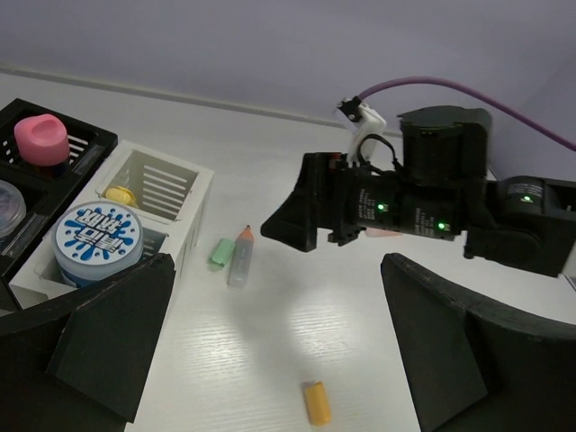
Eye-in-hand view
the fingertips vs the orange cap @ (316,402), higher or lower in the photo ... Higher
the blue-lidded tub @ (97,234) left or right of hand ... Left
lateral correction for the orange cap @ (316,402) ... Right
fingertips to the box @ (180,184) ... 0.289 meters
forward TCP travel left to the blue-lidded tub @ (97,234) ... 0.082 meters
